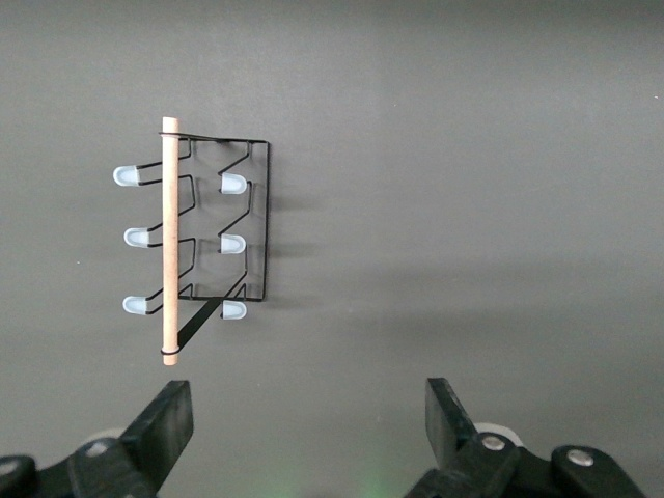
### Vertically, in the gripper's view, how far is the wooden rod from the jaws' center line in meters?
A correction of 0.161 m up.

### Work out how far left or right the wooden rod is from the claw. Answer in meters.
Roughly 0.144 m to the left for the wooden rod.

### So how far away from us is the wooden rod in this picture in meters?
It's 0.372 m away.

